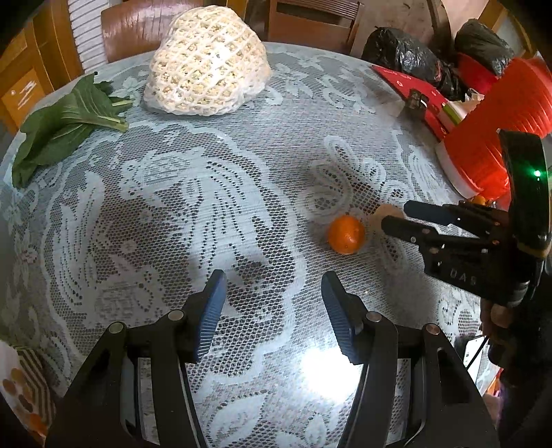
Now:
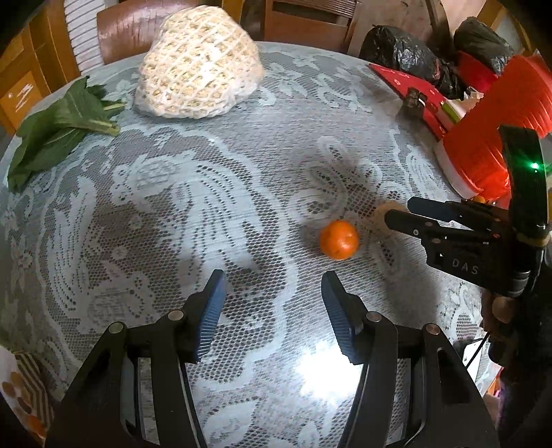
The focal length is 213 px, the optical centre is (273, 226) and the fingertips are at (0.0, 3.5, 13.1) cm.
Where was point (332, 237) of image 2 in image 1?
[338, 232]
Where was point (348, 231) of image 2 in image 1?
[354, 227]
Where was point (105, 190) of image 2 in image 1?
[113, 185]
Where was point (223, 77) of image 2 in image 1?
[233, 76]
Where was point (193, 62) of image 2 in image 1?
[203, 61]
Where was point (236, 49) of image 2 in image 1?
[245, 49]
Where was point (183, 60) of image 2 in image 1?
[194, 58]
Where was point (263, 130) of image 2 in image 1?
[271, 128]
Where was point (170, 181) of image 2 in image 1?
[180, 177]
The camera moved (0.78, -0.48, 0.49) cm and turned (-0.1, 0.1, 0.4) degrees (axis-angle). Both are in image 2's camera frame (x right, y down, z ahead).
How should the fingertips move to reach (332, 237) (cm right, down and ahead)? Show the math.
Same point in image 1: (338, 232)
Lens distortion: small
Without the rotation = (338, 232) rotated by (0.1, -0.1, -0.4) degrees = (338, 231)
Shift in x = 338 - 332 = 6 px, too small to triangulate
Depth ~ 16.7 cm
Right of the camera = (x - centre x) * depth / focal length = (332 - 273) * 16.7 / 213 = 4.6 cm
Down from the camera = (y - centre y) * depth / focal length = (237 - 226) * 16.7 / 213 = 0.9 cm
From the fingertips = (right, down, depth) - fingertips = (4.6, 0.9, 16.7) - (0.0, 3.5, 13.1) = (4.6, -2.6, 3.6) cm
Between the fingers? no
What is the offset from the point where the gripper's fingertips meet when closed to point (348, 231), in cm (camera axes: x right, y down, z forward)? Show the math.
Same point in image 1: (354, 227)
Lens distortion: small
Without the rotation = (354, 227) rotated by (0.1, -0.1, -0.4) degrees = (354, 226)
Shift in x = 354 - 348 = 6 px, too small to triangulate
Depth ~ 16.5 cm
Right of the camera ~ 6.1 cm
Down from the camera ~ 0.5 cm
From the fingertips = (right, down, depth) - fingertips = (6.1, 0.5, 16.5) - (0.0, 3.5, 13.1) = (6.1, -3.0, 3.4) cm
Between the fingers? no
